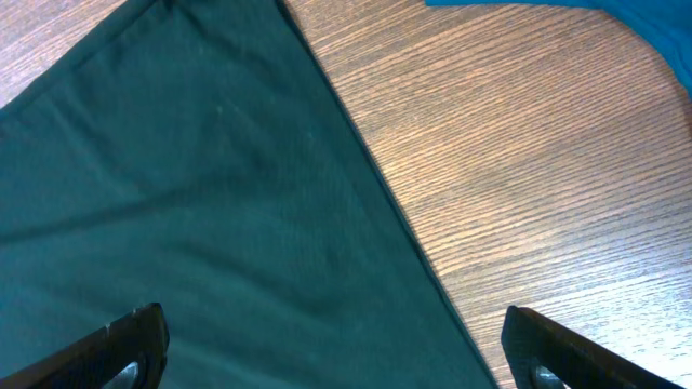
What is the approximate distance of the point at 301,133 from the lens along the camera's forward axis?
0.232 m

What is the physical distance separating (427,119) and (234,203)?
14.2cm

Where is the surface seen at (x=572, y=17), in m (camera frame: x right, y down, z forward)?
(0.128, -0.098, 0.194)

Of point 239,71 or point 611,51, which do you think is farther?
point 239,71

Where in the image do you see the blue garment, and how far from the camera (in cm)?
(647,18), 18.3 cm

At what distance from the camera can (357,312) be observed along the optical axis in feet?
0.769

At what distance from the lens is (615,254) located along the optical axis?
20.0 centimetres

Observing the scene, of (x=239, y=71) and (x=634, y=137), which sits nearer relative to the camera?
(x=634, y=137)

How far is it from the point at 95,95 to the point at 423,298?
279mm

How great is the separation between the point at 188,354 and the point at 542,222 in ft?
0.867

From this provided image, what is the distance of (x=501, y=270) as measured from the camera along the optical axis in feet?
0.700

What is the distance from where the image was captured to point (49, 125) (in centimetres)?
27.3

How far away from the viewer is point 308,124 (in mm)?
230

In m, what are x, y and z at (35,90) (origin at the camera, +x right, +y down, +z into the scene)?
(-0.242, -0.081, 0.273)

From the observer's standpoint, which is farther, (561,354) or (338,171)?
(338,171)

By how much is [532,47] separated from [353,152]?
0.120m

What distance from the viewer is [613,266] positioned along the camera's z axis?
0.658 ft

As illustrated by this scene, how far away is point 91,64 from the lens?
26.1 cm
